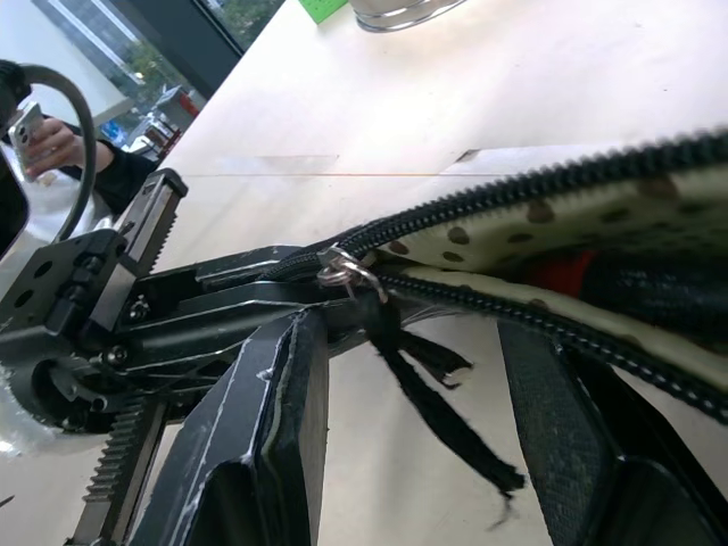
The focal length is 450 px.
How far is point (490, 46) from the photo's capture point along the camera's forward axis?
0.279 metres

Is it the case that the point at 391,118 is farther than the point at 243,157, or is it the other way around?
the point at 243,157

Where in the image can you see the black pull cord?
[438,398]

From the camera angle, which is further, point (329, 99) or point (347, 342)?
point (329, 99)

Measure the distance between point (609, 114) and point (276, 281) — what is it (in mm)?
175

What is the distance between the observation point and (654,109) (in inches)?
7.27

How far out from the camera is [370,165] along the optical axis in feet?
0.950

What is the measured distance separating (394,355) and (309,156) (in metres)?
0.276

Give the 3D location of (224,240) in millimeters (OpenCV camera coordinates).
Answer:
(-102, -25, 344)

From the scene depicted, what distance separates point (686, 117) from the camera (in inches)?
6.87

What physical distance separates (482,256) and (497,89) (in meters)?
0.222

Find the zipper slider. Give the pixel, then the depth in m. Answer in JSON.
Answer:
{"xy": [342, 272], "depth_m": 0.085}

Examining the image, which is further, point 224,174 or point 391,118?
point 224,174

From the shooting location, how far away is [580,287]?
0.221 feet

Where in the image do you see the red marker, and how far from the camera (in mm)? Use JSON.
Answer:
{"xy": [563, 274], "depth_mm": 69}

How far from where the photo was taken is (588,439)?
0.198 ft

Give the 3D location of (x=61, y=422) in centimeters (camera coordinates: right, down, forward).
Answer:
(-7.7, 3.9, 11.5)

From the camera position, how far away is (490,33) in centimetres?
28.7

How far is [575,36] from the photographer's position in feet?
0.769

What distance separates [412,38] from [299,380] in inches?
13.60
